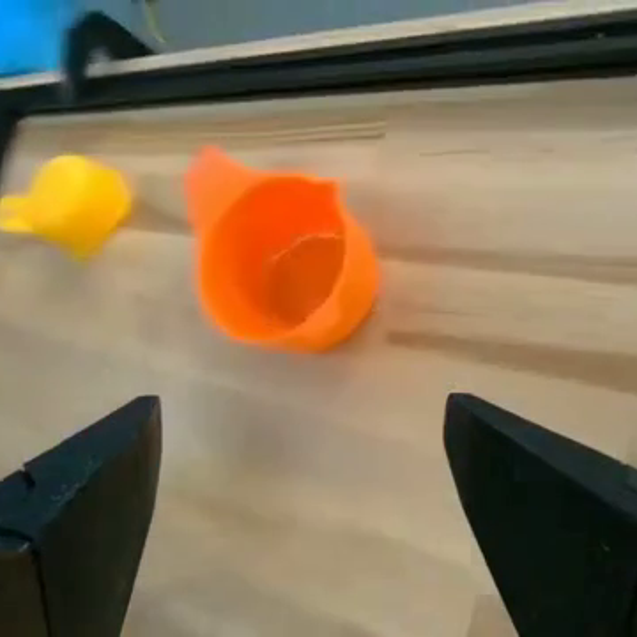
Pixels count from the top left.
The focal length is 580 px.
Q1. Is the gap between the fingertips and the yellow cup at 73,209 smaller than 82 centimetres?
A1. Yes

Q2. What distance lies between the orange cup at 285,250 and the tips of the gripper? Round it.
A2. 23 centimetres

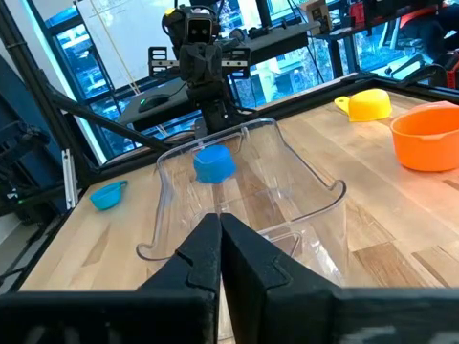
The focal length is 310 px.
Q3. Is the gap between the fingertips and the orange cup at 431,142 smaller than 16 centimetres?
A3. No

